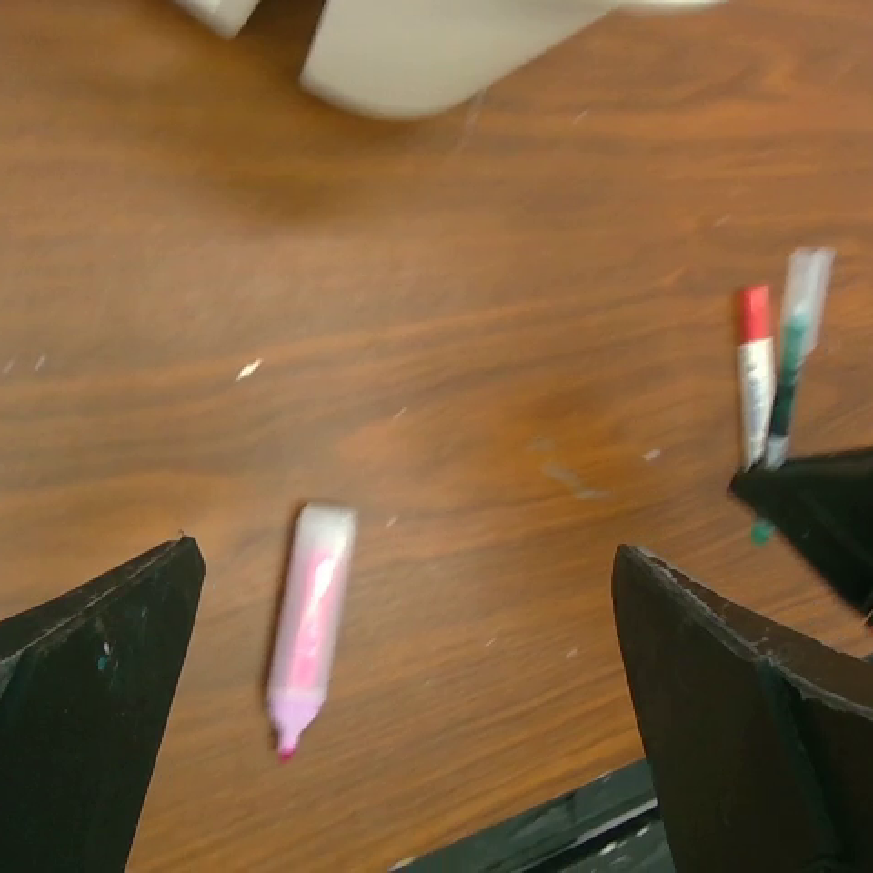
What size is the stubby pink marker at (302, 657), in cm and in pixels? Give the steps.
Real size ≈ 10.3 cm
Edge pixels: (285, 758), (330, 503)
Size in the image = √((330 - 285)² + (758 - 503)²) = 259 px
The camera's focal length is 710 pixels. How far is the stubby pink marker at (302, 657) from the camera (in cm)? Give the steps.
Depth = focal length × real size / size in the image = 710 × 10.3 / 259 = 28.2 cm
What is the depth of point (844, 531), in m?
0.290
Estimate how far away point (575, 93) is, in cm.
34.8
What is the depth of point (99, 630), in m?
0.104
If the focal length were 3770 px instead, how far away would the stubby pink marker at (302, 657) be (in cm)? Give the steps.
Depth = focal length × real size / size in the image = 3770 × 10.3 / 259 = 149.9 cm
